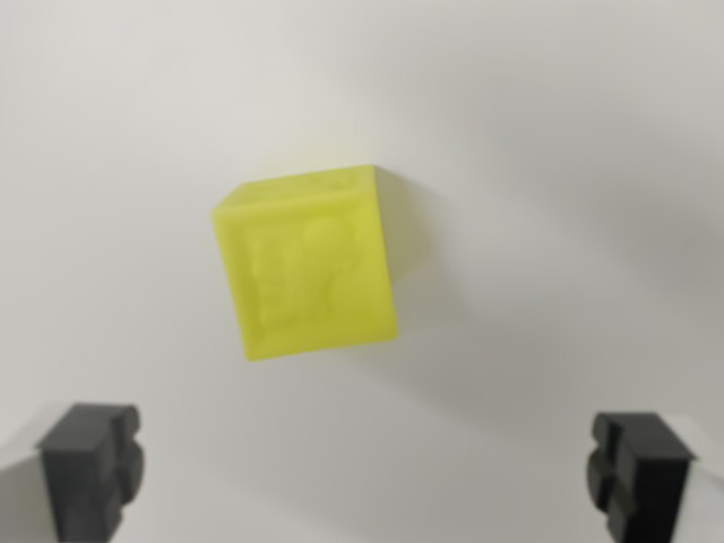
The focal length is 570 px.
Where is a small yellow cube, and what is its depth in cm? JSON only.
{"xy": [300, 236], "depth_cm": 18.6}
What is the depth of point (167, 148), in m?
0.22
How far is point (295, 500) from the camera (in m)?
0.27
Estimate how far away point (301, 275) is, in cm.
19.0
